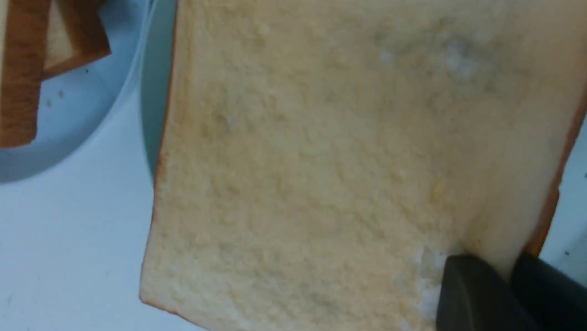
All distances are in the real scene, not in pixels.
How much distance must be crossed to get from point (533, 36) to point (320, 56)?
47mm

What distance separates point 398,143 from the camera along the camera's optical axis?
11.5cm

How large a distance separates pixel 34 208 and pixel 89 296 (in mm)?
50

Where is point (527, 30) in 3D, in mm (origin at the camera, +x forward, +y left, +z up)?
(101, -47, 27)

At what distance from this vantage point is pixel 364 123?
118mm

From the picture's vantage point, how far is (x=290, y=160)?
12.7 cm

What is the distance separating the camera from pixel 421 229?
0.113 meters

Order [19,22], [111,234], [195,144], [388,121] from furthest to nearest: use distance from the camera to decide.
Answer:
[111,234] → [19,22] → [195,144] → [388,121]

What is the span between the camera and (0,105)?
0.547 ft

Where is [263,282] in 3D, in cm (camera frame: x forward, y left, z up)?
(13.3, 0.8, -3.1)

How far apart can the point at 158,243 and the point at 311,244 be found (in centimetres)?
4.9

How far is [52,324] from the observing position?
254mm

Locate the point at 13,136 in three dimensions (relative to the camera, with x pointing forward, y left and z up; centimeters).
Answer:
(17.3, 9.6, 1.0)

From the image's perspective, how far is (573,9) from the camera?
98 mm

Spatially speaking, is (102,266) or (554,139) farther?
(102,266)

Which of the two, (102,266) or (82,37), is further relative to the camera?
(102,266)

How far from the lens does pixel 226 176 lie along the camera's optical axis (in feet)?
0.444

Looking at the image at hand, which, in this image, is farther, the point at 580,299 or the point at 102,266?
the point at 102,266

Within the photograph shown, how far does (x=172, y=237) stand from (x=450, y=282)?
78 millimetres

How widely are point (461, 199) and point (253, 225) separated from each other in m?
0.054

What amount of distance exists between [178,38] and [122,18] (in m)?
0.079

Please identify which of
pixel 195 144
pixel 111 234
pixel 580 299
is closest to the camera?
pixel 580 299

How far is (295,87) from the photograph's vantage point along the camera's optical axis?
0.409 feet
